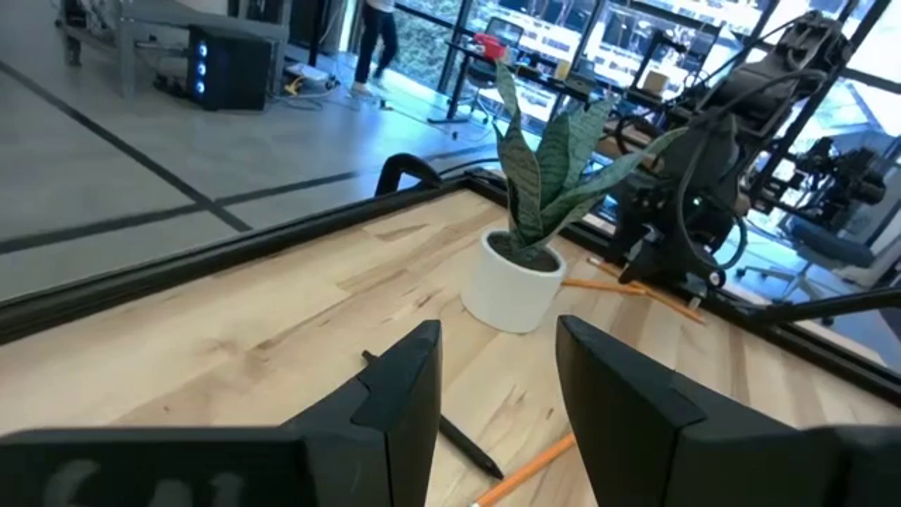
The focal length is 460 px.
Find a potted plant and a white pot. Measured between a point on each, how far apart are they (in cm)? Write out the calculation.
Potted plant: at (552, 196), depth ≈ 45.0 cm
White pot: at (508, 295), depth ≈ 46.1 cm
Offset across the image ≈ 10.6 cm
Depth offset = 46.1 − 45.0 = 1.1 cm
Distance = √(offset across the image² + depth offset²) = √(10.6² + 1.1²) = 10.7 cm
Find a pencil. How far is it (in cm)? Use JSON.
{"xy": [558, 449], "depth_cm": 35.8}
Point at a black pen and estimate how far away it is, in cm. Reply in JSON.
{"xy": [455, 435], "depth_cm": 33.4}
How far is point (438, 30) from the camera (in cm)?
479.0
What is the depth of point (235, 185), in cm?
242.0
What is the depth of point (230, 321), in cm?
37.1
